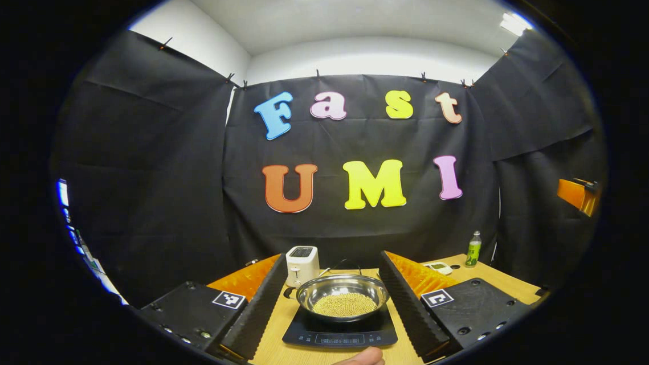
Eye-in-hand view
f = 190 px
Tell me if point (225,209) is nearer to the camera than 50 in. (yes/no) Yes.
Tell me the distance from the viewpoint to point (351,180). About 37.7 in.
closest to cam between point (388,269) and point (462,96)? Closer: point (388,269)
